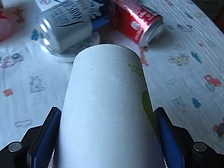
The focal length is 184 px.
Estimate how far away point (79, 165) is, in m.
0.074
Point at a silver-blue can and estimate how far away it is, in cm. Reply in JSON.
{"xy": [74, 20], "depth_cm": 23.8}
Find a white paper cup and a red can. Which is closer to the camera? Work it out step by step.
White paper cup: pixel (106, 115), depth ≈ 9.0 cm
Red can: pixel (136, 17), depth ≈ 28.5 cm
Depths: 9.0 < 28.5
Answer: white paper cup
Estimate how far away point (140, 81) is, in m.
0.113
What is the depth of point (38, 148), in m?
0.073
